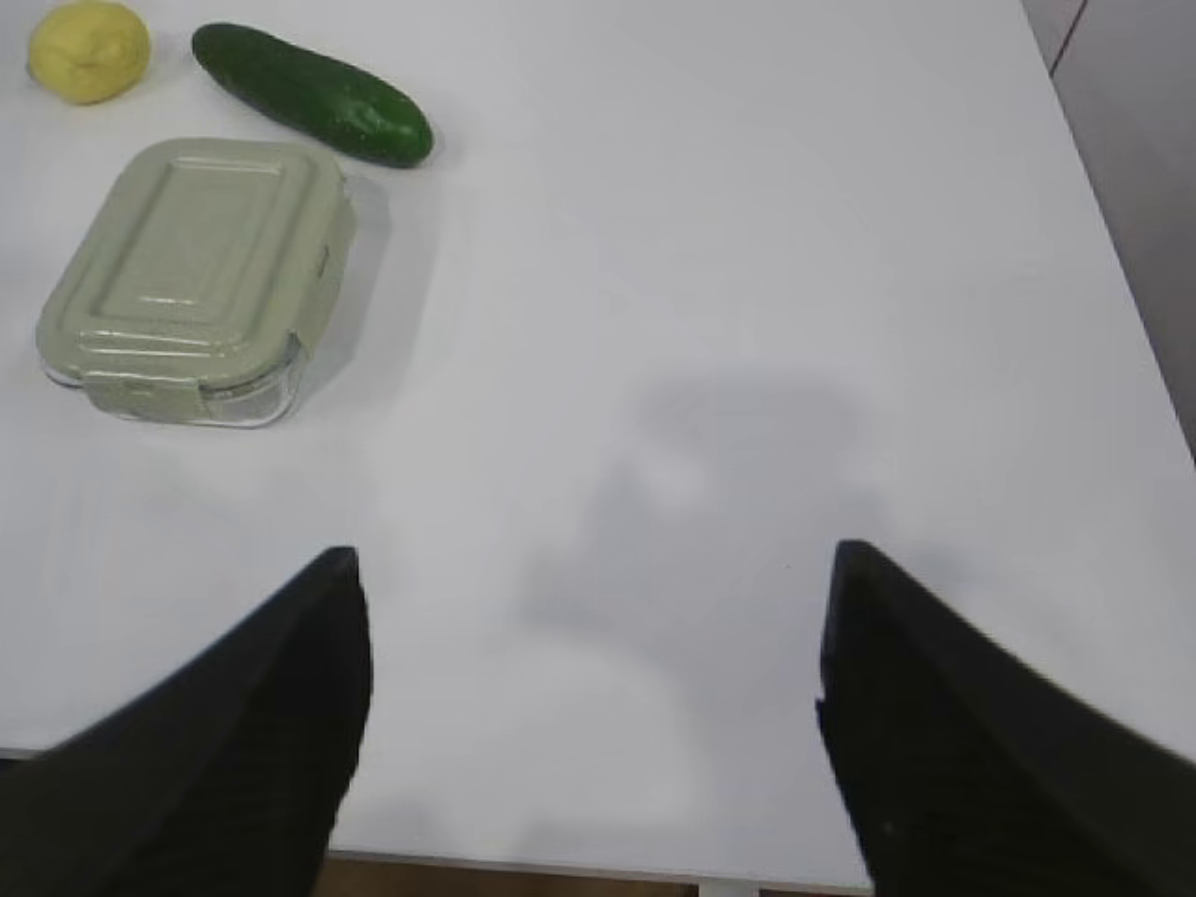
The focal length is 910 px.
How wide is the lunch box where the fingers would close on it? No need to be exact.
Answer: Best guess: 11cm.
depth from camera for the lunch box
No need to be exact.
Answer: 38cm from the camera.
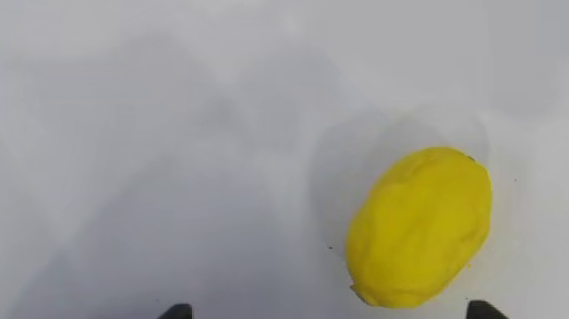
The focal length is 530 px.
How wide is the lemon where the fingers would close on it? No need to be exact.
Answer: Best guess: 5cm.
depth from camera for the lemon
No need to be exact.
Answer: 20cm from the camera.
